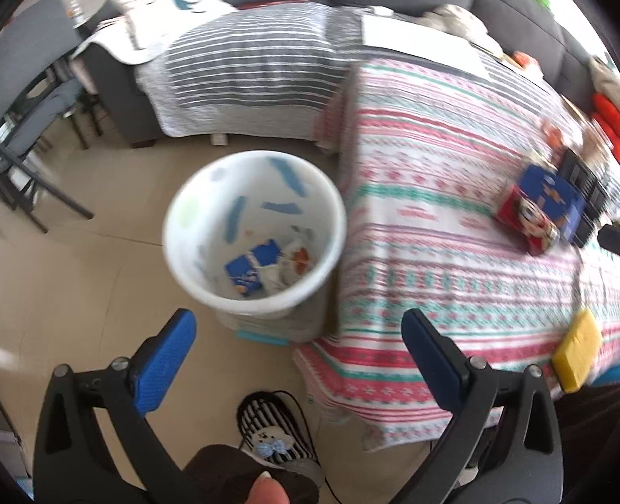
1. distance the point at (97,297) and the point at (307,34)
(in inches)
33.7 inches
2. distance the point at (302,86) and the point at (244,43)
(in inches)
6.9 inches
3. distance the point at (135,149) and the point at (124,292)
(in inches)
23.8 inches
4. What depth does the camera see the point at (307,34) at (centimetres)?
36.9 centimetres
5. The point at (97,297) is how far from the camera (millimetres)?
490 millimetres
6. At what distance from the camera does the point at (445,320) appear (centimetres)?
17.8 centimetres
